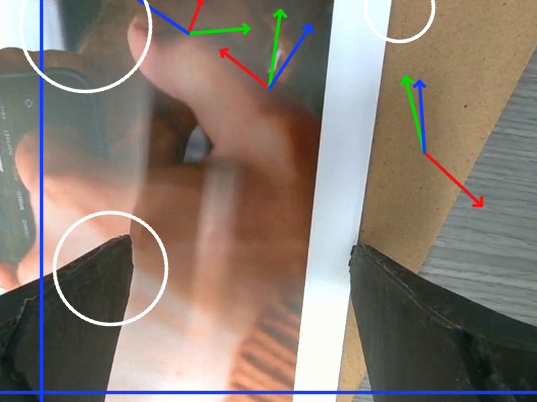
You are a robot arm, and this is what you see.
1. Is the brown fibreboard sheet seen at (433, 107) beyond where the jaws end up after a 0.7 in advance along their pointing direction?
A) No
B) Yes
B
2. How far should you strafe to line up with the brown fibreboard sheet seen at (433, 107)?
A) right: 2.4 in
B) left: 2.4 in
A
